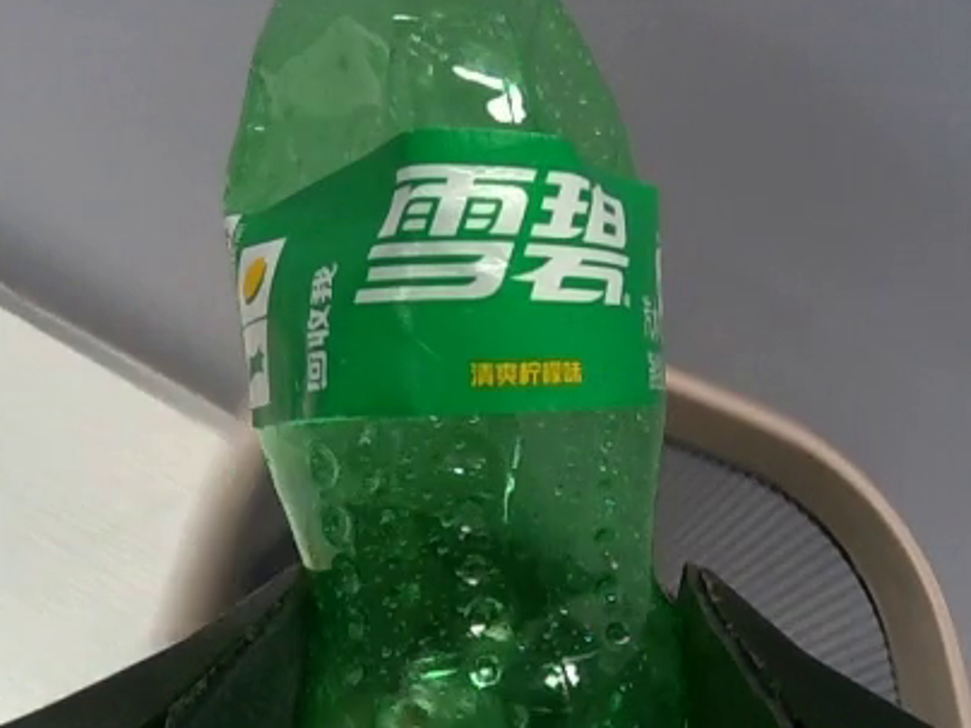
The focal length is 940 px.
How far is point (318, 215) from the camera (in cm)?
11.9
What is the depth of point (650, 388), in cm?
13.1
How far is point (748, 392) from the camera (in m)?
0.468
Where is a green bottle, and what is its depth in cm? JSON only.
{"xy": [460, 493], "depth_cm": 12.2}
